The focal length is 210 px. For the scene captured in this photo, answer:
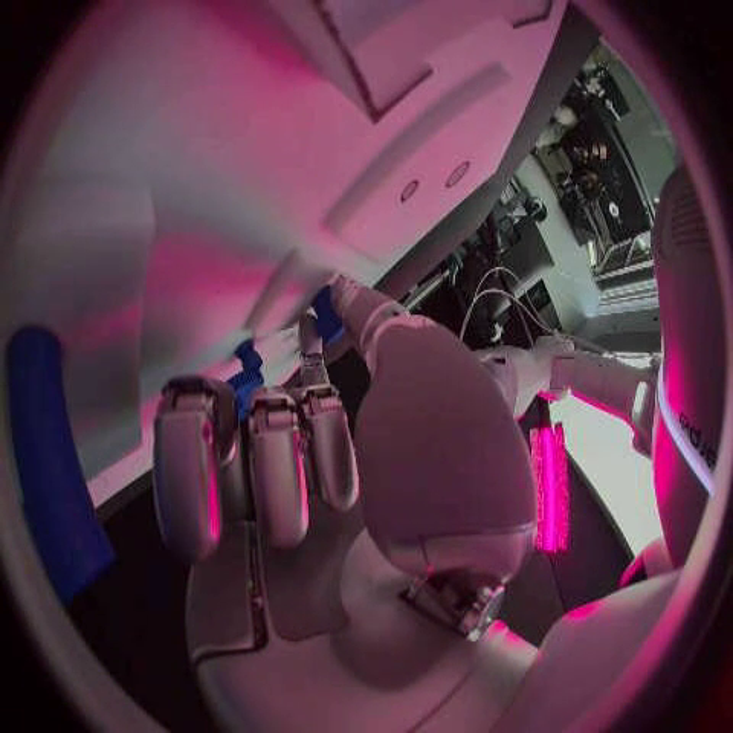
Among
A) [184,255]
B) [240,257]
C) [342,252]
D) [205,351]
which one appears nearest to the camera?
[184,255]

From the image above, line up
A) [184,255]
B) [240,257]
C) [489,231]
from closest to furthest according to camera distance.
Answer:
1. [184,255]
2. [240,257]
3. [489,231]

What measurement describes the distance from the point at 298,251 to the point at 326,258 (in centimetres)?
2.4

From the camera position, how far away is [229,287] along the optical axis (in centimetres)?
7.3

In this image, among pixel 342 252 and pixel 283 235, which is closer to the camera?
pixel 283 235

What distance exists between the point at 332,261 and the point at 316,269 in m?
0.011

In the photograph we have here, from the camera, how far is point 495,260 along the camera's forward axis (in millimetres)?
563

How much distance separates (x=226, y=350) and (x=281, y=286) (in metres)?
0.049

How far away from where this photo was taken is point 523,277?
1.013 metres

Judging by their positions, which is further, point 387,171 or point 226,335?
point 226,335

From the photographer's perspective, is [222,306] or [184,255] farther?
[222,306]

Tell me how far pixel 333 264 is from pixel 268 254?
54 millimetres

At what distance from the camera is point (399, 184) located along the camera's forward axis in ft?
0.279

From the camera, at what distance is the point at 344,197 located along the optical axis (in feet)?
0.262

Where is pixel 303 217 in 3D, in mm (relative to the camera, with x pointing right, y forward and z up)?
(-23, 73, 48)

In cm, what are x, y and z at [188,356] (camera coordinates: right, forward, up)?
(-8.5, 8.0, 0.4)

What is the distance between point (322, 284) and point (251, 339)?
0.057 metres

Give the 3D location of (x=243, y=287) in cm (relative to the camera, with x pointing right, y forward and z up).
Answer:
(-5.2, 8.1, 2.8)

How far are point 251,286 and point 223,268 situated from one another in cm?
2.1

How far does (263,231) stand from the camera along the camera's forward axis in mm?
64

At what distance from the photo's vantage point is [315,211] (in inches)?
2.98

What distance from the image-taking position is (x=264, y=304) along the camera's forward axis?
0.331 ft

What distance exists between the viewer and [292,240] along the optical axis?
0.080 metres
